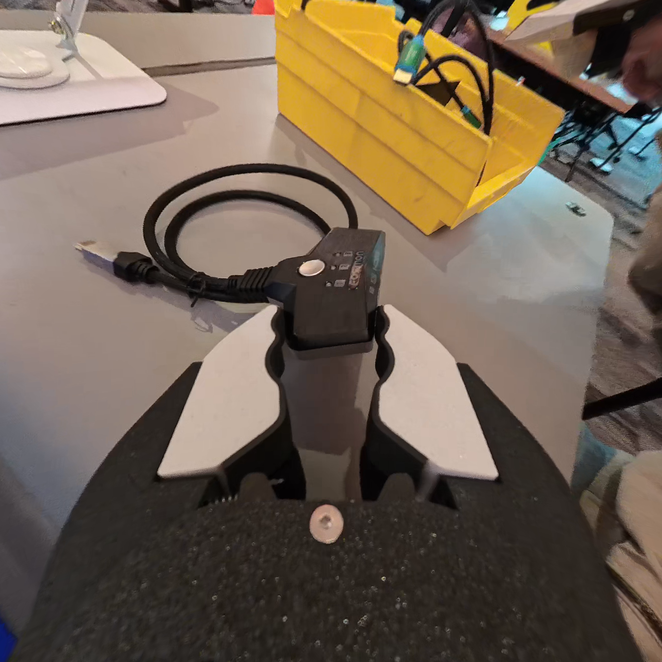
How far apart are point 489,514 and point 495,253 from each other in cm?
34.2

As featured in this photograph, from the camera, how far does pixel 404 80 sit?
0.762 feet

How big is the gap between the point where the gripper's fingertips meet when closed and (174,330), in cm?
11.0

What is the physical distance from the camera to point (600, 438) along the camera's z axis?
3.539 feet

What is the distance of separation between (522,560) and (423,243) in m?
0.296

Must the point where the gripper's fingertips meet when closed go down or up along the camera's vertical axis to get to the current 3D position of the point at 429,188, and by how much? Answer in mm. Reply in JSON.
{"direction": "up", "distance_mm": 131}

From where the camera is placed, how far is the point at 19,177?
0.704 ft

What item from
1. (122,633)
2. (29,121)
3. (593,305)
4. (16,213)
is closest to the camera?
(122,633)

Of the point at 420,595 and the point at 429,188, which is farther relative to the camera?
the point at 429,188

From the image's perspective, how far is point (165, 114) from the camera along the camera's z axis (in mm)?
305

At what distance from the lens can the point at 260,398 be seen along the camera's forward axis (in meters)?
0.078

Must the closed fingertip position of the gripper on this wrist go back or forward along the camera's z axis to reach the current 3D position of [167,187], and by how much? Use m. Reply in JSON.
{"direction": "forward", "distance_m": 0.106}

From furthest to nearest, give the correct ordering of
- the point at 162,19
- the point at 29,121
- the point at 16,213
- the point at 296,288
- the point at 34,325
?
the point at 162,19 > the point at 29,121 > the point at 16,213 > the point at 34,325 > the point at 296,288

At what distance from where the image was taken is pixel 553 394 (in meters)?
0.237

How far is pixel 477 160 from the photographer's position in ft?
0.759

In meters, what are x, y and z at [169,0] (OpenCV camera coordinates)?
(-1.223, -2.508, 2.108)

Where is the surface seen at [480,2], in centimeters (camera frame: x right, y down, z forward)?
(72.5, -159.1, 134.7)

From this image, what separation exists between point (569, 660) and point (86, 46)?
57.1cm

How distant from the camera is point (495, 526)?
52mm

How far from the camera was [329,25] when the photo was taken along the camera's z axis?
0.338 metres

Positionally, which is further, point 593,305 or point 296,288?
point 593,305

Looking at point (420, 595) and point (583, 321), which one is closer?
point (420, 595)

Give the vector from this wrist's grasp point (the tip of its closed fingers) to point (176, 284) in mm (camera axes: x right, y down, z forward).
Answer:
(-102, -21, 43)

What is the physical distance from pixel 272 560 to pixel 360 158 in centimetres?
36.0

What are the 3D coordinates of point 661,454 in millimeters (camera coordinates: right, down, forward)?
(331, 123, 278)

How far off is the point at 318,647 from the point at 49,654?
3.8 cm
